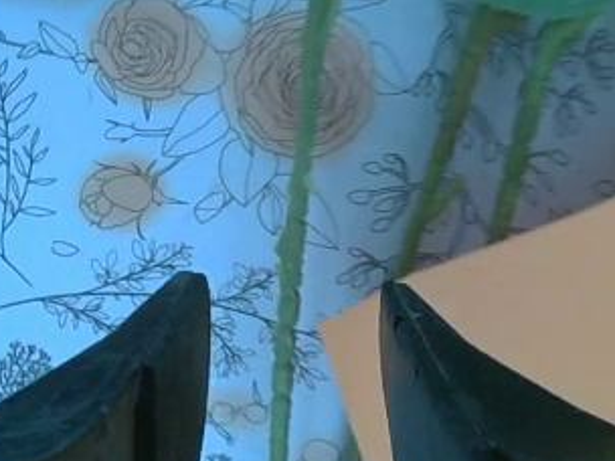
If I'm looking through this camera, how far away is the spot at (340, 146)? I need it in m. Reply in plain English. Looking through the camera, the spot at (340, 146) is about 0.213 m away.
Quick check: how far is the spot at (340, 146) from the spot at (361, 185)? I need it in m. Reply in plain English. A string stretched from the spot at (340, 146) to the spot at (361, 185) would measure 0.012 m.
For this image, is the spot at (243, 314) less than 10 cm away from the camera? No.
